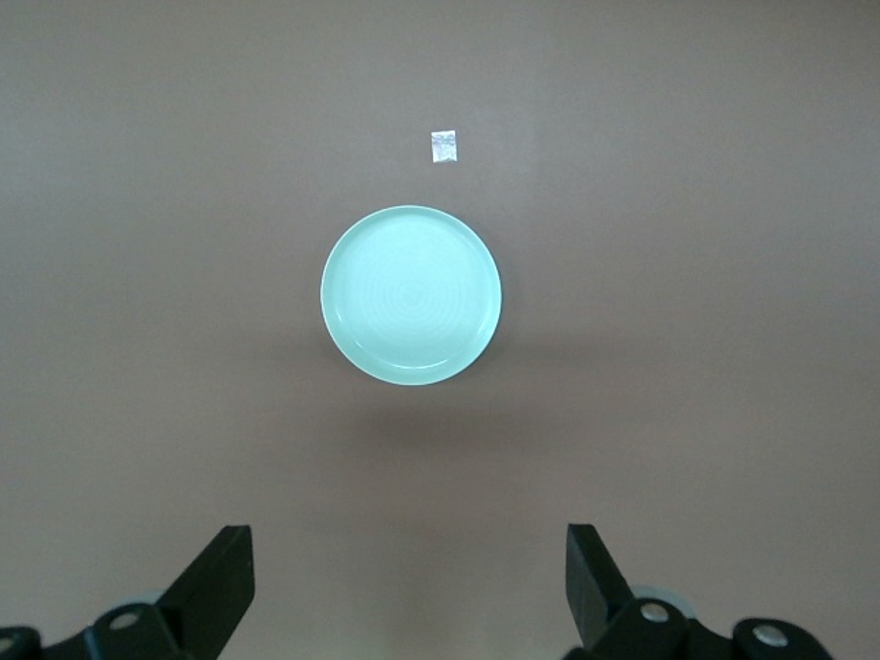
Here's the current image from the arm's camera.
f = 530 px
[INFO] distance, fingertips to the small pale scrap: 17 inches.
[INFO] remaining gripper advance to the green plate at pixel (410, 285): 16 inches.
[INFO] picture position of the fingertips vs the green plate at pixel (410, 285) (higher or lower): Lower.
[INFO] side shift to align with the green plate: 1 inch left.
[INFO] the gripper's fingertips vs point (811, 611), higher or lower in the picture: Higher.
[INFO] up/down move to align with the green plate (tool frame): 3 inches up.
